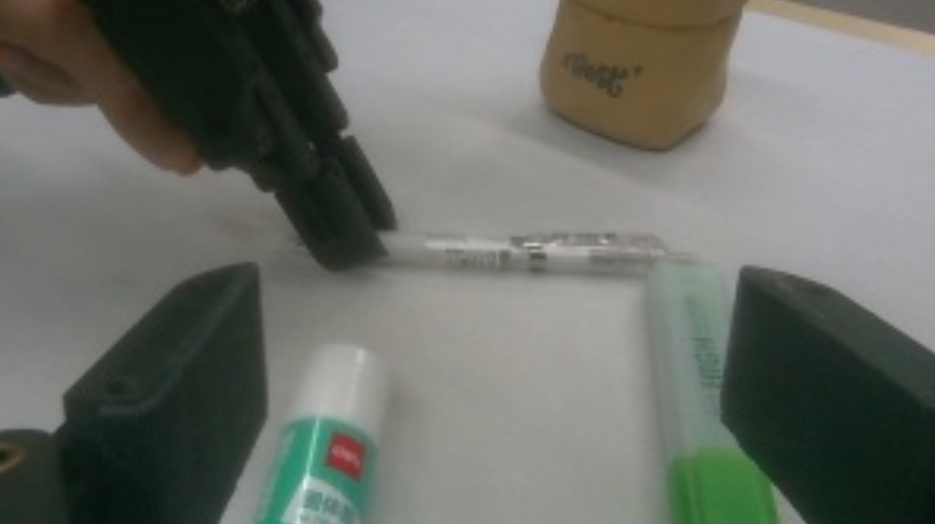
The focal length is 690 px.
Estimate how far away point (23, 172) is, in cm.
31.1
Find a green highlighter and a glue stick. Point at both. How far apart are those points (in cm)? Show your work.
Green highlighter: at (715, 484), depth ≈ 16.5 cm
Glue stick: at (307, 512), depth ≈ 15.1 cm
Difference across the image ≈ 9.6 cm
Depth difference = 16.5 − 15.1 = 1.4 cm
Straight-line distance = √(difference across the image² + depth difference²) = √(9.6² + 1.4²) = 9.7 cm
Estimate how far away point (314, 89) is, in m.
0.234
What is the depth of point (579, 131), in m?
0.329
